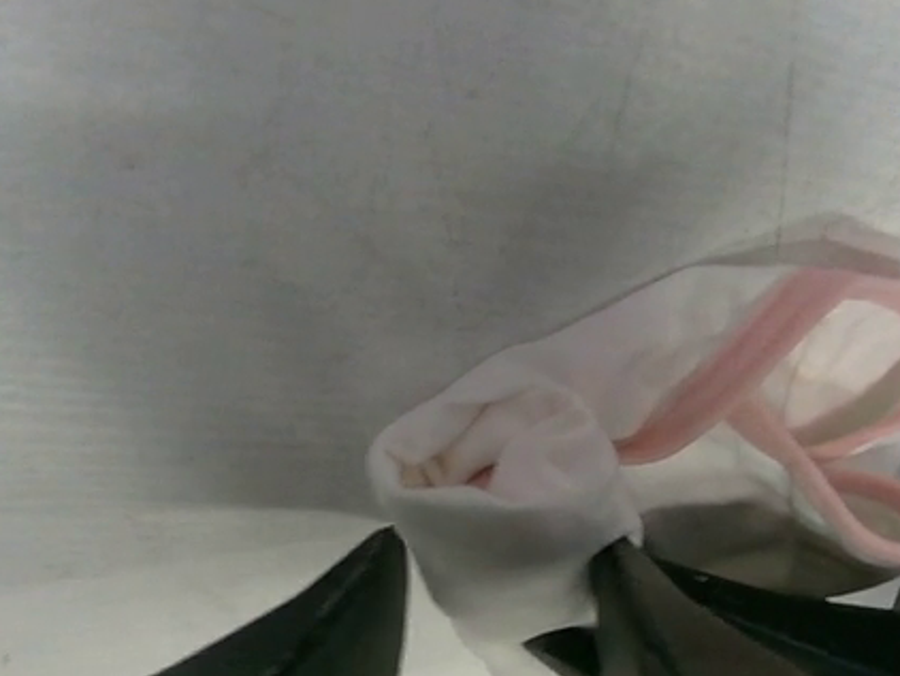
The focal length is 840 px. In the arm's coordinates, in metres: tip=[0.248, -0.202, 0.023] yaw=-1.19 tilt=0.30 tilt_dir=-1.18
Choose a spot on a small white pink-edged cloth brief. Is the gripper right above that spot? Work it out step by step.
Small white pink-edged cloth brief: pixel (721, 421)
Where the gripper would land: (502, 543)
Gap right in the image ~ 0.043 m
Gap up in the image ~ 0.012 m
Image right, in the arm's axes = (cos(yaw), sin(yaw)) = (cos(-1.19), sin(-1.19)) = (0.372, -0.928)
Image up, in the arm's axes = (-sin(yaw), cos(yaw)) = (0.928, 0.372)
Move = gap right * image right + gap up * image up = 0.043 * (0.372, -0.928) + 0.012 * (0.928, 0.372) = (0.027, -0.035) m
Target = tip + move = (0.248, -0.202) + (0.027, -0.035) = (0.275, -0.237) m
Distance to move = sqrt(0.027**2 + (-0.035)**2) = 0.044 m
Lined up (within 0.02 m)? 0.044 >= 0.02, so no
